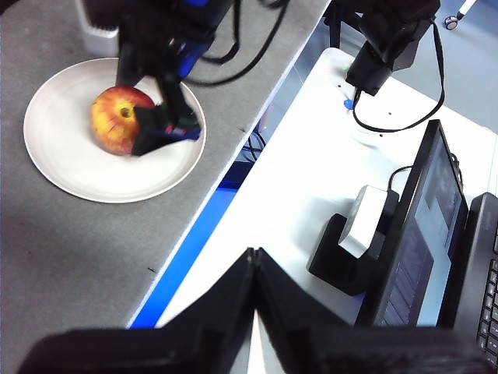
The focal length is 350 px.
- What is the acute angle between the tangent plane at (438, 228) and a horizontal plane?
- 39°.
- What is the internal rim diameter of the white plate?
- 0.186 m.
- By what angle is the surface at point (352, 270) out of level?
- 11°.
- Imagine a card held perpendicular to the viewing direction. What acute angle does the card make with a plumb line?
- 62°.
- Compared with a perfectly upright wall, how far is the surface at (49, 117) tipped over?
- 71°.
